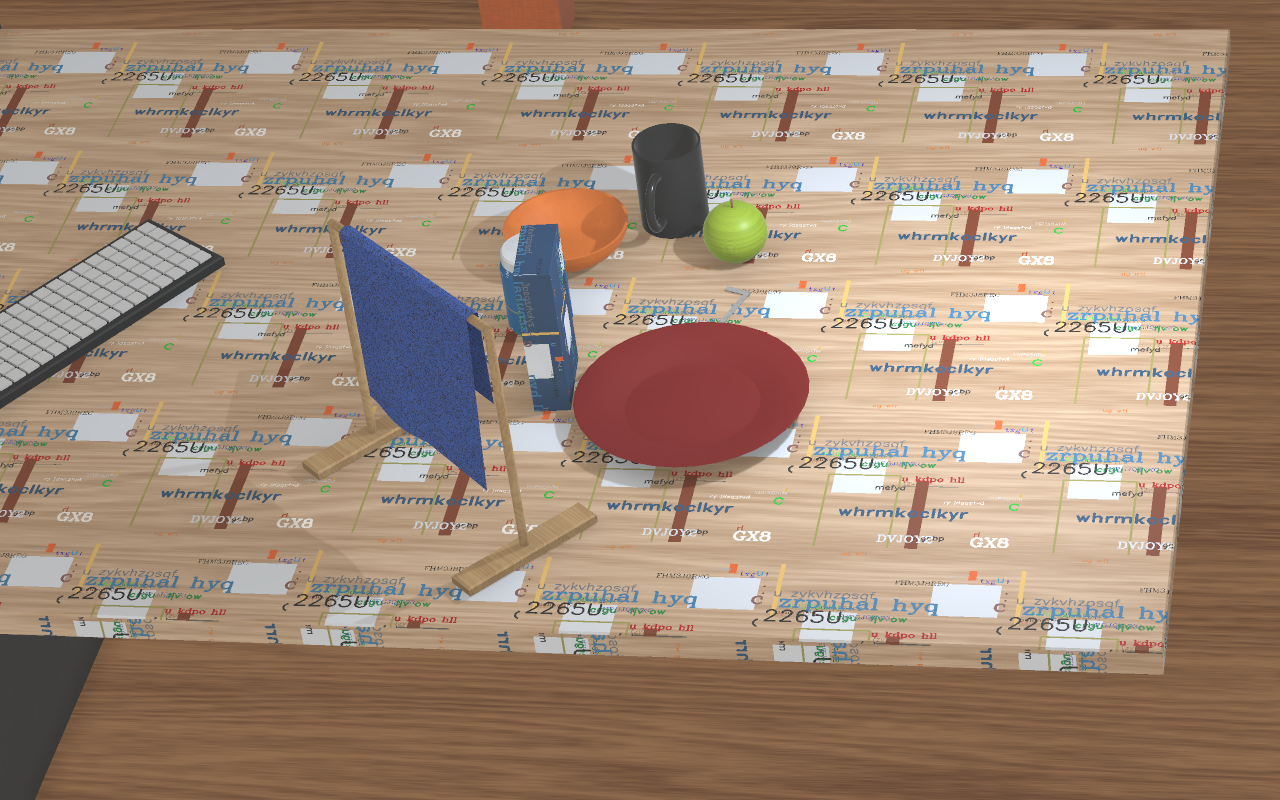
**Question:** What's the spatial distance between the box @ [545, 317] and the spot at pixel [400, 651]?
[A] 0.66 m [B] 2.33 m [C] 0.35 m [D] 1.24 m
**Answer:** D

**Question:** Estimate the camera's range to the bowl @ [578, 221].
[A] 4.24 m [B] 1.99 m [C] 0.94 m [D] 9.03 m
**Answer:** A

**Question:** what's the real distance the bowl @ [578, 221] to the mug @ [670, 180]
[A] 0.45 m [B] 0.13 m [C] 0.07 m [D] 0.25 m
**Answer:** B

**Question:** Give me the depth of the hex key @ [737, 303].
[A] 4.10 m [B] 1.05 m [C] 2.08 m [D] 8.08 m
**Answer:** A

